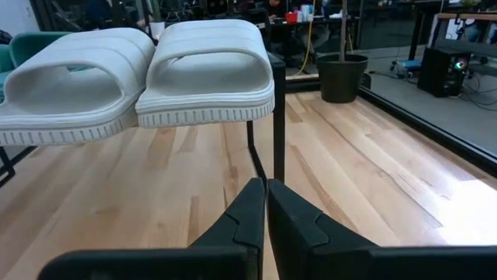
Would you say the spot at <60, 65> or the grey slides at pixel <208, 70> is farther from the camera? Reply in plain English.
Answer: As for the spot at <60, 65> and the grey slides at pixel <208, 70>, the farther away is the grey slides at pixel <208, 70>.
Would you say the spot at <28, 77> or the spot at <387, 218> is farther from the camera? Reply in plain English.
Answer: As for the spot at <28, 77> and the spot at <387, 218>, the farther away is the spot at <387, 218>.
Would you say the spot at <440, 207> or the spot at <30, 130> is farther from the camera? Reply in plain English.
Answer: As for the spot at <440, 207> and the spot at <30, 130>, the farther away is the spot at <440, 207>.
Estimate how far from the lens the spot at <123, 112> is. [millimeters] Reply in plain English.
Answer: In camera coordinates, the spot at <123, 112> has a depth of 182 mm.
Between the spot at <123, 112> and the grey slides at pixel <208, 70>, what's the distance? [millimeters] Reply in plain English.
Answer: In the real scene, the spot at <123, 112> and the grey slides at pixel <208, 70> are separated by 76 mm, point to point.
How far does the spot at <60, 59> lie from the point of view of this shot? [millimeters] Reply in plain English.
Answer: The z-distance from the camera to the spot at <60, 59> is 187 mm.
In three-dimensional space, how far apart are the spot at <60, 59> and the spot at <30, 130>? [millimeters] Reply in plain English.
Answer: The real-world distance between the spot at <60, 59> and the spot at <30, 130> is approximately 67 mm.
